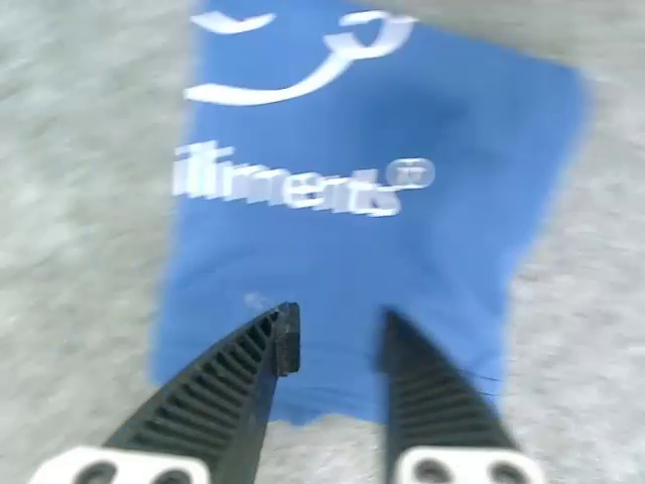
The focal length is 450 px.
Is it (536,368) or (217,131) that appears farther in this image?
(536,368)

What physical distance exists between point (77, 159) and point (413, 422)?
0.544 ft

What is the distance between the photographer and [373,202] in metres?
0.200

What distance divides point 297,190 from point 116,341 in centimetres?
10.4

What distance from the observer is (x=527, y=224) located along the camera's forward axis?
0.211 metres

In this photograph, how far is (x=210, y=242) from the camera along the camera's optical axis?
0.195 metres

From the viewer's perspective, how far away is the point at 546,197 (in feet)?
0.689

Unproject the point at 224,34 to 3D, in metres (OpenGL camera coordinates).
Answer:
(-0.043, 0.082, -0.180)

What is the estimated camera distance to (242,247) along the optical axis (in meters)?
0.197

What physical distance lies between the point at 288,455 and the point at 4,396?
0.430 ft

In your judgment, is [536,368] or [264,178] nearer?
[264,178]

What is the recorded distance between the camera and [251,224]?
0.196 m

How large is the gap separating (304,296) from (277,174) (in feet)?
0.183

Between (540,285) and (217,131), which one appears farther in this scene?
(540,285)

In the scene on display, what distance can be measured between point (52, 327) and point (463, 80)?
20.4 cm

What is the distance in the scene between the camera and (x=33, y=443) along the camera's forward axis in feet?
0.676

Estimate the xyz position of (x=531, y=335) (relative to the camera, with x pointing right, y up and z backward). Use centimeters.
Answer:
(9.9, -4.6, -22.6)

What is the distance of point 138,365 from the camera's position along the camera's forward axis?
20.5 cm

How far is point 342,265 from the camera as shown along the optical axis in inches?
8.05

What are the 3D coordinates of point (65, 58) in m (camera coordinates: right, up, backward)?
(-0.102, 0.070, -0.174)

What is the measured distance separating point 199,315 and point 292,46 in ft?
0.394
